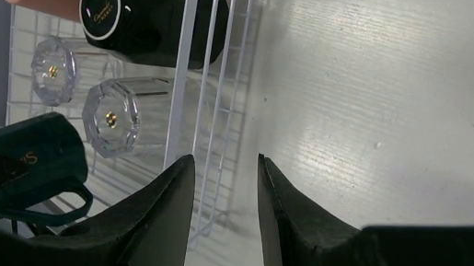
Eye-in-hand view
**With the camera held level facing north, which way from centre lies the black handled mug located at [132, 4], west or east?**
west

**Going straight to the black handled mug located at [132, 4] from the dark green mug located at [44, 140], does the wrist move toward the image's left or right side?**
right

